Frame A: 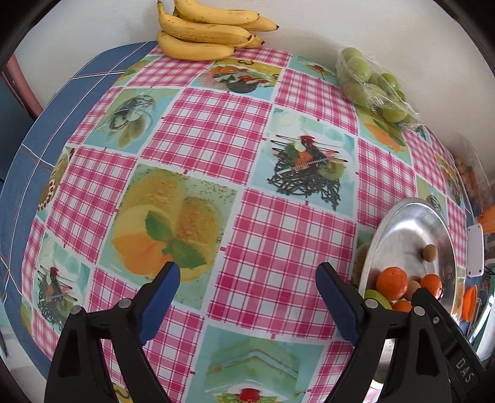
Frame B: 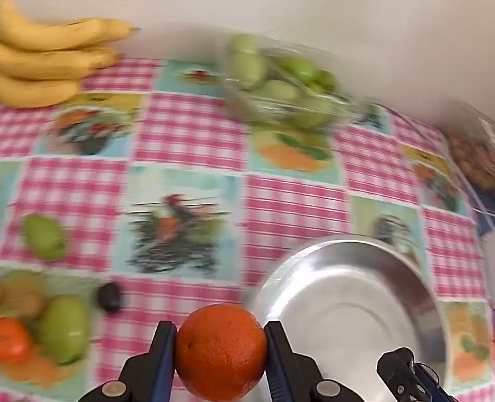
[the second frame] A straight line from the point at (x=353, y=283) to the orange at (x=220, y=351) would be 0.242 m long.
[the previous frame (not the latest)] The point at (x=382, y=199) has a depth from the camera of 0.193 m.
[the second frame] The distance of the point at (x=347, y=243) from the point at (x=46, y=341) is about 0.284 m.
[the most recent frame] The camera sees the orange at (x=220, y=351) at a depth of 0.097 m.
